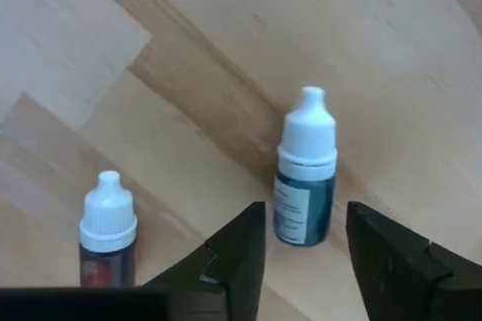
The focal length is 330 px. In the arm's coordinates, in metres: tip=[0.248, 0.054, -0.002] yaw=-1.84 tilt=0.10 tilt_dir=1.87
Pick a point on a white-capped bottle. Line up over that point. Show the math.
White-capped bottle: pixel (305, 171)
Spot straight below the gripper: (312, 218)
Gap right in the picture ≈ -0.003 m
Gap up in the picture ≈ 0.022 m
Picture right, in the arm's axes = (cos(yaw), sin(yaw)) = (cos(-1.84), sin(-1.84)) = (-0.266, -0.964)
Picture up, in the arm's axes = (-sin(yaw), cos(yaw)) = (0.964, -0.266)
Move = gap right * picture right + gap up * picture up = -0.003 * (-0.266, -0.964) + 0.022 * (0.964, -0.266) = (0.022, -0.003) m
New position = tip + move = (0.248, 0.054) + (0.022, -0.003) = (0.270, 0.051) m
Length of the move = sqrt(0.022^2 + (-0.003)^2) = 0.022 m
Lined up before the move (within 0.02 m)? 0.022 >= 0.02, so no
